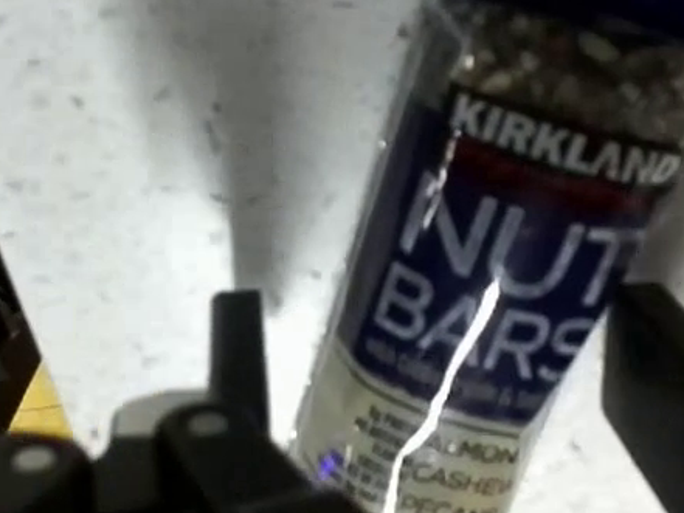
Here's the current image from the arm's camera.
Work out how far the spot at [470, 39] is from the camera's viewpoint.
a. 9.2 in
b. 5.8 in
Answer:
b
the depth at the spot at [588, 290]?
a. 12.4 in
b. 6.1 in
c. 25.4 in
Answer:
b
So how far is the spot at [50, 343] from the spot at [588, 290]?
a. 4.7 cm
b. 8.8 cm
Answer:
b
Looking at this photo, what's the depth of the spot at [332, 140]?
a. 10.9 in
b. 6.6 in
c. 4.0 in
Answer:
b
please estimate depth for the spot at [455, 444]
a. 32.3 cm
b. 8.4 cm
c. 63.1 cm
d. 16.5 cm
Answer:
d
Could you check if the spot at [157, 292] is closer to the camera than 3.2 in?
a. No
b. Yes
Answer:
a
